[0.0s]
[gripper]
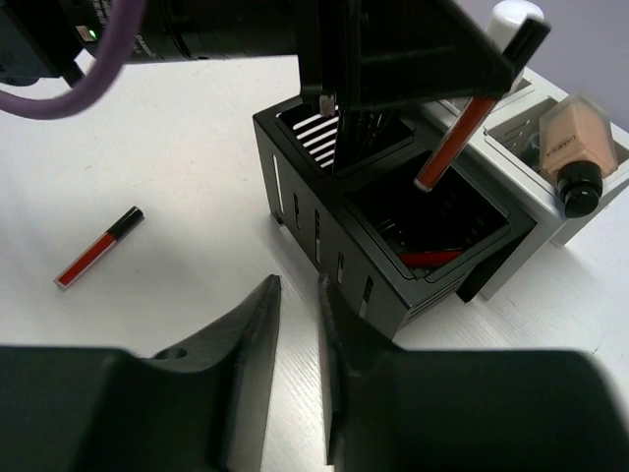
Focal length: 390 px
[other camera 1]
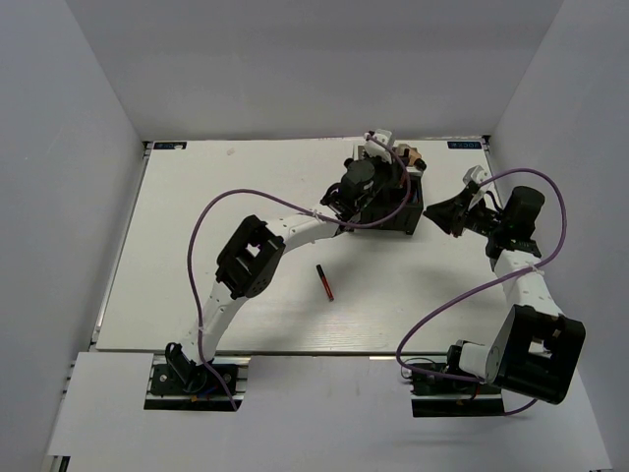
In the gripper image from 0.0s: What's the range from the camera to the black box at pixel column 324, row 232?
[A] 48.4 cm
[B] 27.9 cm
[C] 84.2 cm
B

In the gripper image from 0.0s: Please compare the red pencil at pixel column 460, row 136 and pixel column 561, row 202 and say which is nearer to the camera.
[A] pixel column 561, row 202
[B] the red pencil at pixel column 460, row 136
B

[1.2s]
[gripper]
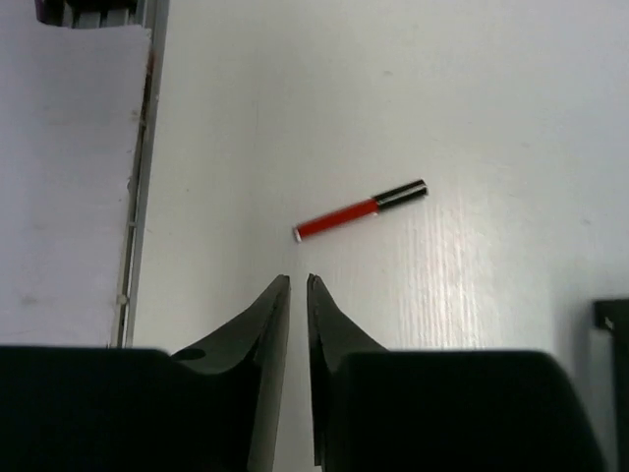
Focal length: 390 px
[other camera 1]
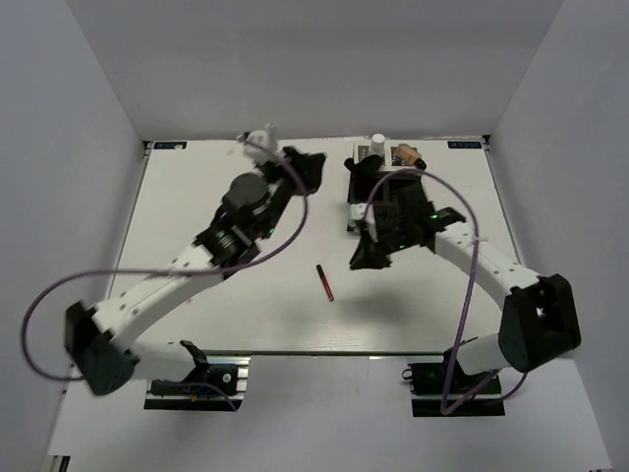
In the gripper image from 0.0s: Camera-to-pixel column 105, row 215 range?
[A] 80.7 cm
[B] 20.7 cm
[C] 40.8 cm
C

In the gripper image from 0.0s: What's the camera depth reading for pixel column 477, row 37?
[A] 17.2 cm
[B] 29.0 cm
A

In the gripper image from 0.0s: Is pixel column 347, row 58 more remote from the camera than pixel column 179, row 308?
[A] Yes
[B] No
B

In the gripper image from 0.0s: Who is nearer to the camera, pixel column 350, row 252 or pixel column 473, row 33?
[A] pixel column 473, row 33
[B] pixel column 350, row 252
A

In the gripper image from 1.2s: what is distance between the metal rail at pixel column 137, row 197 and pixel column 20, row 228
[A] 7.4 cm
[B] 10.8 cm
B

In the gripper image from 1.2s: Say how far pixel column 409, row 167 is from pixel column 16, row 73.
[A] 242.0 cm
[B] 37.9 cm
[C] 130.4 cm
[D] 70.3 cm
B

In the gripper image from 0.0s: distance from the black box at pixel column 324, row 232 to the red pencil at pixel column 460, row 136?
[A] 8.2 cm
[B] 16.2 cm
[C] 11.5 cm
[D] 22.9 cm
C

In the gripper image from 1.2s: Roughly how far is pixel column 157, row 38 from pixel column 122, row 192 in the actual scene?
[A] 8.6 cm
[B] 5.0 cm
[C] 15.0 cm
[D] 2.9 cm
C

